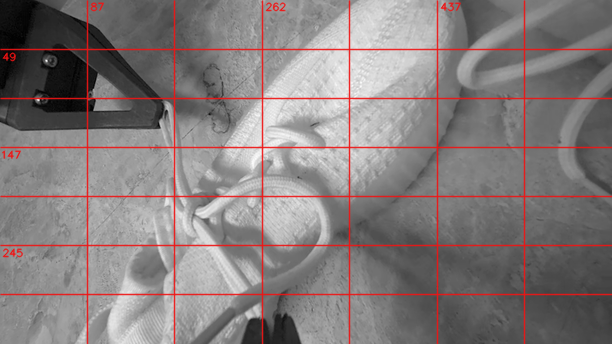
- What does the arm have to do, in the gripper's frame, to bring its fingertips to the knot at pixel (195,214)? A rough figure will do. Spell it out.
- Left: one inch, then up: zero inches, then forward: two inches.
